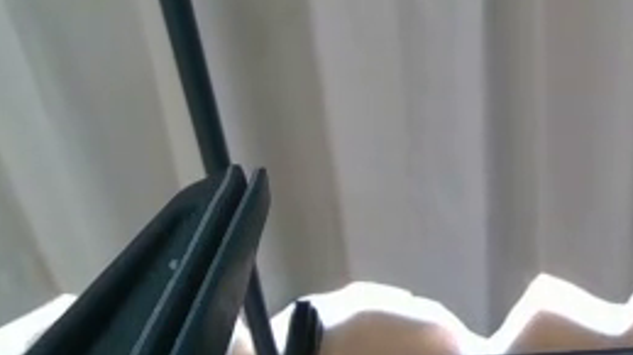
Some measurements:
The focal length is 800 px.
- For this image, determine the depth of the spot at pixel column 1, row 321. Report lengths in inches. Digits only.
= 40.6
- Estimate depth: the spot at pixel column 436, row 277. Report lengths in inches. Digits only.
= 36.6
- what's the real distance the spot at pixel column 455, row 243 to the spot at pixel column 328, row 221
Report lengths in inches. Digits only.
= 5.7
